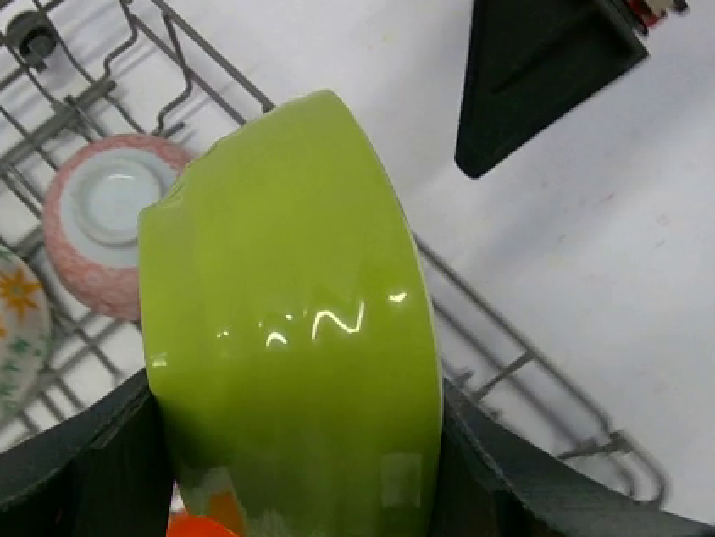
[request] How far off is the point at (629,293) from whoever took this picture?
[reply] I'd estimate 0.418 meters.
[request] What depth would a depth sensor at the camera report for the point at (404,341)?
[reply] 0.108 meters.
[request] In this picture, how far from the camera is the point at (410,222)?
[reply] The point at (410,222) sits about 0.429 meters away.
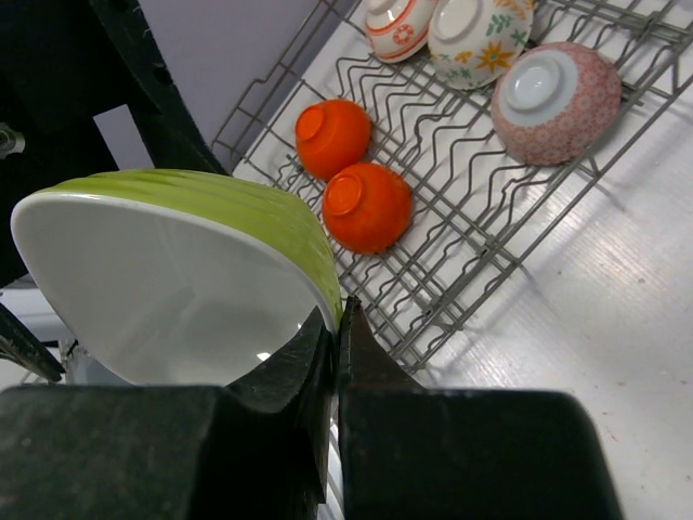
[request] How far off is the point at (240,211) from whoever took this picture?
[reply] I'd estimate 0.114 meters.
[request] What depth would a depth sensor at the camera report for the point at (182,81)?
[reply] 0.634 meters.
[request] In this picture, how far from the camera is the point at (259,59)?
[reply] The point at (259,59) sits about 0.668 meters away.
